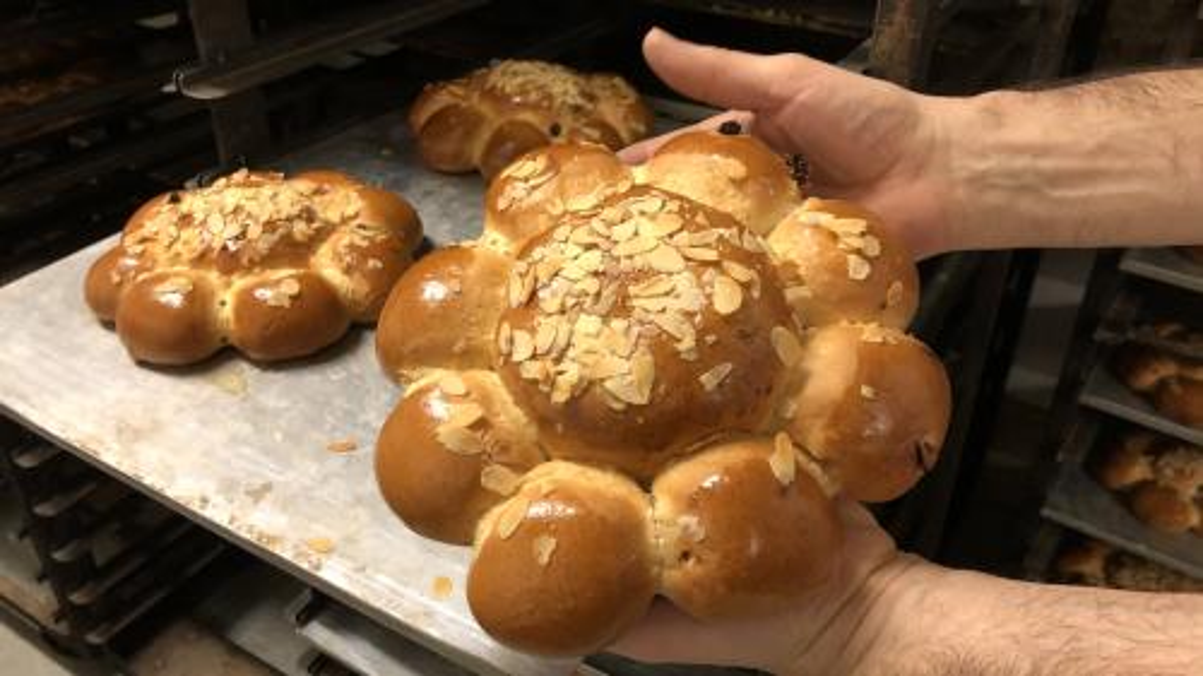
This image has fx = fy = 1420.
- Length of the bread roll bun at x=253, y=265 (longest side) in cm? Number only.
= 24.5
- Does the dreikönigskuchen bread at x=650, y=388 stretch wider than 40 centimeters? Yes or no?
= no
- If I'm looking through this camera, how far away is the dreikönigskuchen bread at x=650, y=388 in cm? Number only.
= 71.3
